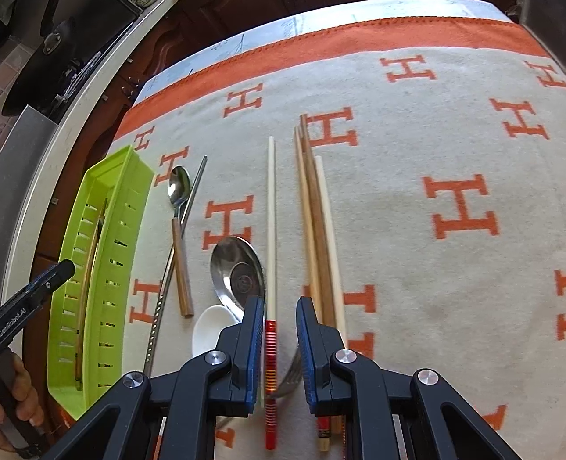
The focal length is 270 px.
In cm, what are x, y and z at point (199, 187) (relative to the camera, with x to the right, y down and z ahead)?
(-7.8, -4.0, 24.5)

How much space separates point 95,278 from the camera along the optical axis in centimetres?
19.9

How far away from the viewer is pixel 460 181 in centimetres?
15.3

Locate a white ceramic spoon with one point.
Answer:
(213,329)

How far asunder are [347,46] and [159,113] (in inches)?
10.95

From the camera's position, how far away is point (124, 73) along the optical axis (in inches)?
18.04

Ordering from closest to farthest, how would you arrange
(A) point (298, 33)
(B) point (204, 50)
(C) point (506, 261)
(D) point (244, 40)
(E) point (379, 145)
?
(C) point (506, 261) < (E) point (379, 145) < (A) point (298, 33) < (D) point (244, 40) < (B) point (204, 50)

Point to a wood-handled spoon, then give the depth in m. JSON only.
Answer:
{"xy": [180, 193], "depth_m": 0.242}

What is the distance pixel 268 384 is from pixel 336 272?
0.273ft

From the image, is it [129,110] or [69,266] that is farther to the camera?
[129,110]

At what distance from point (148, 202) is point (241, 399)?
0.263 m

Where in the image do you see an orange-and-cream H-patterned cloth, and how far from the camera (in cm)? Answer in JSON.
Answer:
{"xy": [463, 149], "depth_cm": 15.9}

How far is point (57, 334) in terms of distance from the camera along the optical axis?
0.222 meters

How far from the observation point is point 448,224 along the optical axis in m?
0.148

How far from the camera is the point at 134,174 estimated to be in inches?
10.14

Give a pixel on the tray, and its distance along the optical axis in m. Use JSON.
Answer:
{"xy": [99, 268], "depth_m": 0.207}

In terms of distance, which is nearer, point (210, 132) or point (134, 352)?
point (134, 352)

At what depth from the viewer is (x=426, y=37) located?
211 millimetres

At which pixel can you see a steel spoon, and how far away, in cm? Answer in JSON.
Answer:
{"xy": [239, 277], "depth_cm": 18.6}

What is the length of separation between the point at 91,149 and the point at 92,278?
34.4cm

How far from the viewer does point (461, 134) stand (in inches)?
6.42

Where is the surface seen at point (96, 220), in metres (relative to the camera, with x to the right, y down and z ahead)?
(-0.252, -0.016, 0.303)
